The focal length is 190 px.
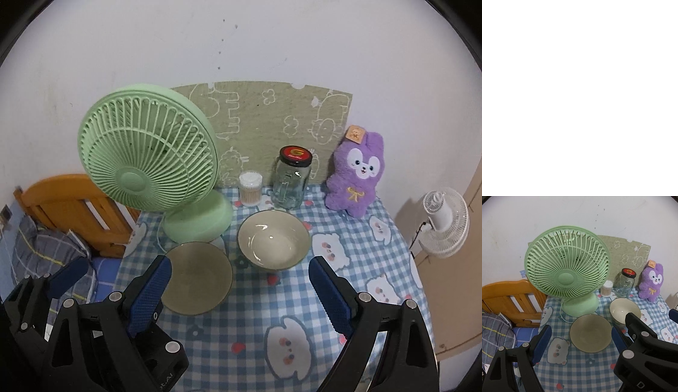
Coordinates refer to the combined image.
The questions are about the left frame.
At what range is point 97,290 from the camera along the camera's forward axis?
21.77 inches

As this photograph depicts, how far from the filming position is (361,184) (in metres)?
0.362

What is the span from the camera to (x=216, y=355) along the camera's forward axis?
0.743 ft

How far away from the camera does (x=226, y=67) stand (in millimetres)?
292

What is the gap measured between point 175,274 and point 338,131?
47.7 centimetres

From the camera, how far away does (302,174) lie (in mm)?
368

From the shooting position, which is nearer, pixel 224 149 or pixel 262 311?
pixel 262 311

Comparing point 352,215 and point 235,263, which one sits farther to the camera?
point 352,215

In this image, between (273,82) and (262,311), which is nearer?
(262,311)

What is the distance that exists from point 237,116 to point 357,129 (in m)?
0.287

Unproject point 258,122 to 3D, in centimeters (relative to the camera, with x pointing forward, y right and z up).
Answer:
(38.4, 4.2, 18.7)

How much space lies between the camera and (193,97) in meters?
0.337

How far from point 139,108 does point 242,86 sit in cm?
25.0

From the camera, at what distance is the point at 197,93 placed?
1.079 ft

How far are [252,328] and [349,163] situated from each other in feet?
1.309

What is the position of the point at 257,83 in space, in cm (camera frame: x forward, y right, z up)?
(31.8, 3.7, 25.3)

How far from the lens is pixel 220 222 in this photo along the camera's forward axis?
40.8 cm

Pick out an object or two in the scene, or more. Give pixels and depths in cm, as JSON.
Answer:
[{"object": "green fan", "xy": [148, 163], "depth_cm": 19.0}, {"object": "table", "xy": [346, 270], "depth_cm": 32.2}]
